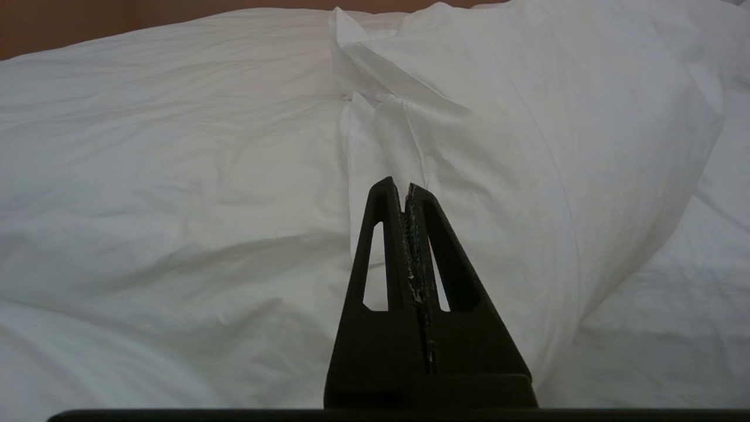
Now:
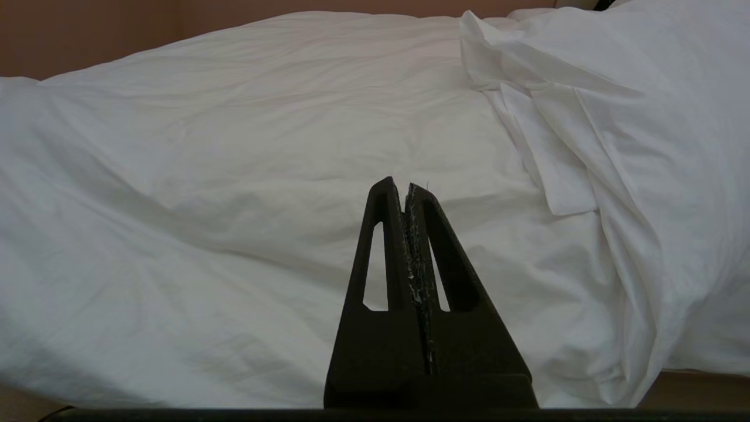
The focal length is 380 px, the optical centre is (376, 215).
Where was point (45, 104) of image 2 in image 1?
out of view
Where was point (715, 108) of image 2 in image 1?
[562, 127]
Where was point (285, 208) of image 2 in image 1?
[59, 251]
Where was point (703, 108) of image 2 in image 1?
[546, 128]
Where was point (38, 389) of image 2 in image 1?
out of view
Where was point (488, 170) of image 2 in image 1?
[301, 203]
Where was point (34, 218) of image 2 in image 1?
out of view
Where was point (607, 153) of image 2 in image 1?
[426, 185]
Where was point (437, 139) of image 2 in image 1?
[255, 163]
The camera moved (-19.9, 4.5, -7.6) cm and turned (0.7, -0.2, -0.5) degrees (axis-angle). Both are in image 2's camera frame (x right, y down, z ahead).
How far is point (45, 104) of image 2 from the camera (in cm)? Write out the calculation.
In image 1: out of view, so can't triangulate
Depth ~ 51.0 cm
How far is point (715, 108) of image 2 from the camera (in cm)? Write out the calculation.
In image 1: (562, 127)
Lens distortion: small
Without the rotation = (562, 127) rotated by (-0.7, 0.2, 0.5) degrees = (564, 133)
Parallax in x = 564 - 715 = -151 px
Pixels from centre = 564 - 376 = 188 px
Depth = (focal length * move right - pixels from centre * move ahead) / parallax = (380 * (-19.9) - 188 * (-7.6)) / (-151) = (-7562 - (-1428.8)) / (-151) = -6133.2 / (-151) = 40.6 cm
